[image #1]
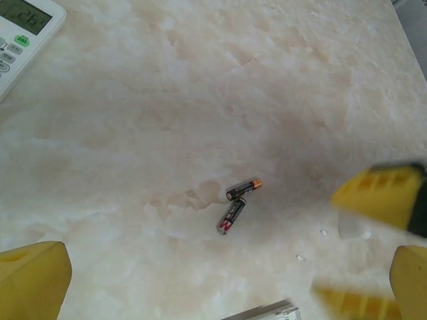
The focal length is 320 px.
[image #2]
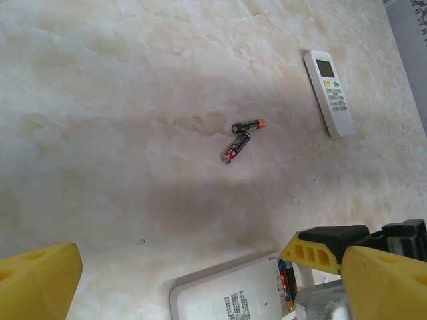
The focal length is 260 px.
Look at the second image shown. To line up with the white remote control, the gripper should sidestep right.
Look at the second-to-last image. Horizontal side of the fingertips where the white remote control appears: left
